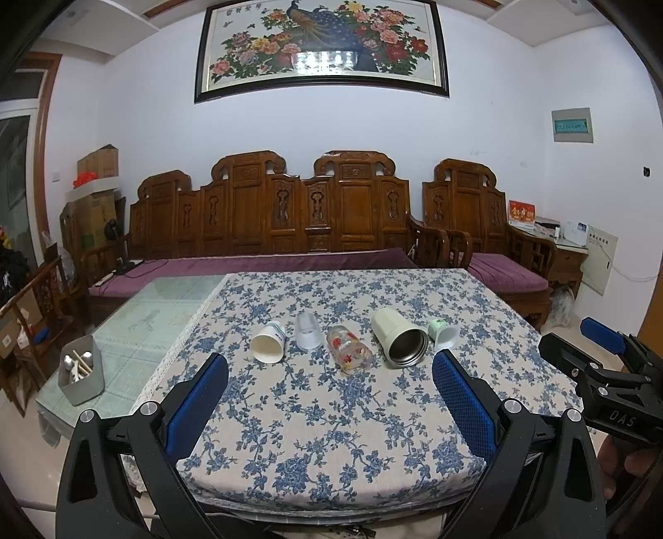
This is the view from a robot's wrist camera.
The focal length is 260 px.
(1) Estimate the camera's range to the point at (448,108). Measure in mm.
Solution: 1370 mm
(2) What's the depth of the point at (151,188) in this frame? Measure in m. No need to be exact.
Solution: 1.51 m
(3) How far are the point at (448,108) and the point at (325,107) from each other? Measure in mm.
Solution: 878 mm
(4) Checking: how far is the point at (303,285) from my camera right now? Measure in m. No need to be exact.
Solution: 0.87 m
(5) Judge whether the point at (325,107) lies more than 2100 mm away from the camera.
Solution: no
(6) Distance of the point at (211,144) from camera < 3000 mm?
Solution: yes
